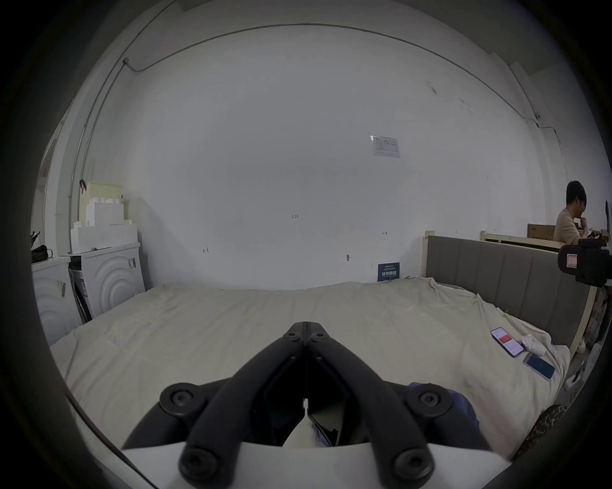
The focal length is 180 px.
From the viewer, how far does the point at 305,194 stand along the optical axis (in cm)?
112.8

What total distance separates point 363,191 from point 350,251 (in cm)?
40.8

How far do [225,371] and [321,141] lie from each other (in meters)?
1.307

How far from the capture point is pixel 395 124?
1090mm

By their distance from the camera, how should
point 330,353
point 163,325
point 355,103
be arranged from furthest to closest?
1. point 355,103
2. point 163,325
3. point 330,353

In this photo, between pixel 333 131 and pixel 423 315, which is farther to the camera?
pixel 333 131

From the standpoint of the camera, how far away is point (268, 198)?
1121 mm

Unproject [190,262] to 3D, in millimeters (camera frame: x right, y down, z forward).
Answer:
(-847, 124, 1139)

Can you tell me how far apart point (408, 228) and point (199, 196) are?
1510 millimetres

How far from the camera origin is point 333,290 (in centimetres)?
105.4

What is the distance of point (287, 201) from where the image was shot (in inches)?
44.38

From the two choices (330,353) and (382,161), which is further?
(382,161)

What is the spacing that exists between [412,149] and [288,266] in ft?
4.236

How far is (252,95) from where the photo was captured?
102.0cm

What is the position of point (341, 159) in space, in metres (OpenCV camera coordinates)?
(0.231, -0.574, 1.111)

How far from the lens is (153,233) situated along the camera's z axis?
1106mm

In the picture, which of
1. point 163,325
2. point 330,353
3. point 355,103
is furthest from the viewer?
point 355,103

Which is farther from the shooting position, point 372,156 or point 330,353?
point 372,156

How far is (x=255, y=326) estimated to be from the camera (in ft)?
2.142

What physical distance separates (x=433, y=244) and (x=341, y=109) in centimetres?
116.4

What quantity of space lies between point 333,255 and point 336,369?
112.3 centimetres

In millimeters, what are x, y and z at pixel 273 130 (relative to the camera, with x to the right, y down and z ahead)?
(-227, -792, 1067)

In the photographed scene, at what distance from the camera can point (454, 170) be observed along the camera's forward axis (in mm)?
1141
